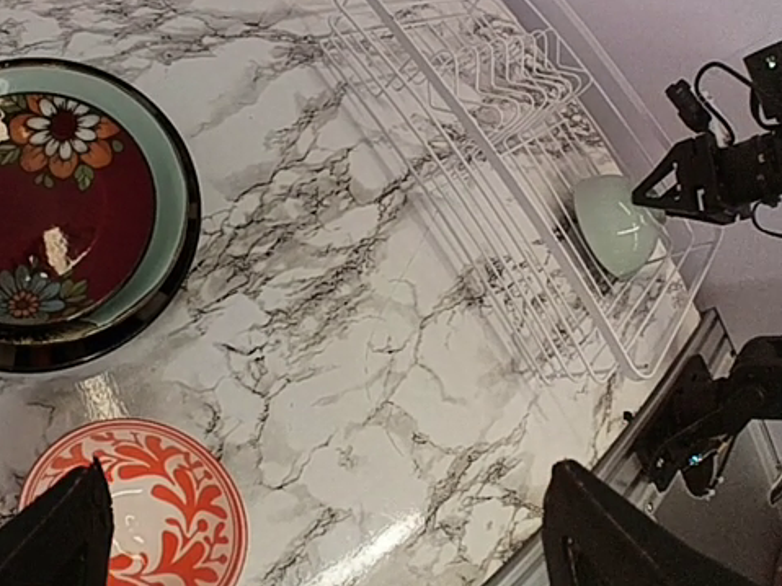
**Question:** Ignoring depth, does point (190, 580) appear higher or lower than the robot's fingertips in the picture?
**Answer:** Lower.

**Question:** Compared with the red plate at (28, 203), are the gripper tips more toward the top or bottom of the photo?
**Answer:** Bottom.

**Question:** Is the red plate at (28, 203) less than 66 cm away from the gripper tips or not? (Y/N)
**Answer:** Y.

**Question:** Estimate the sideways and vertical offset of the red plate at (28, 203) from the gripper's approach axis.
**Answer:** Left by 18.1 cm, down by 3.4 cm.

